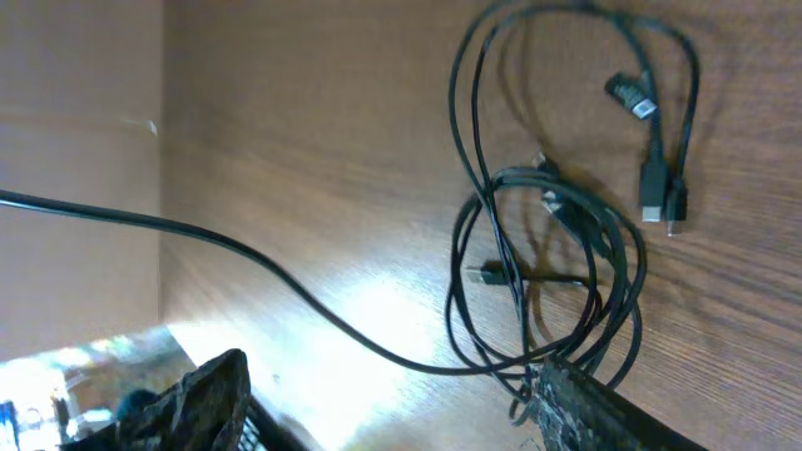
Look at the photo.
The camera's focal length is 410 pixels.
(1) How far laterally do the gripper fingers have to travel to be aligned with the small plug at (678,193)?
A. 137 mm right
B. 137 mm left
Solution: A
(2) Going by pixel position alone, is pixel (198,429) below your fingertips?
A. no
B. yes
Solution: B
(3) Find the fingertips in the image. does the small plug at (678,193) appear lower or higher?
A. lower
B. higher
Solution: B
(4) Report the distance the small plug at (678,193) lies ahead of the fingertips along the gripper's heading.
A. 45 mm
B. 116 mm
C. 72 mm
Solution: B
